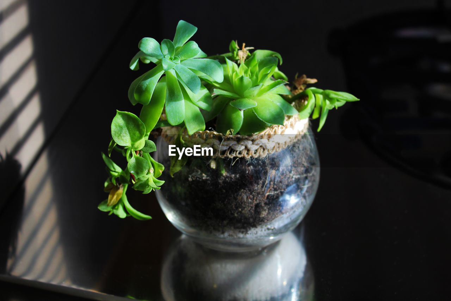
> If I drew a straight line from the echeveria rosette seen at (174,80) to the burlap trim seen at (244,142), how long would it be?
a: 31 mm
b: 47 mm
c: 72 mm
c: 72 mm
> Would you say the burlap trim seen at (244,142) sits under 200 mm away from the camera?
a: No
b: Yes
a: No
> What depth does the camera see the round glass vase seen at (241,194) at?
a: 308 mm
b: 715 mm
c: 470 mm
c: 470 mm
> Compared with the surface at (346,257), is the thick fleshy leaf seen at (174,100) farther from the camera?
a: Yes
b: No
b: No
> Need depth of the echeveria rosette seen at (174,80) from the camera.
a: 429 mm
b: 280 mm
a: 429 mm
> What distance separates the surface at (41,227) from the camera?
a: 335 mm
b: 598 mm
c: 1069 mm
b: 598 mm
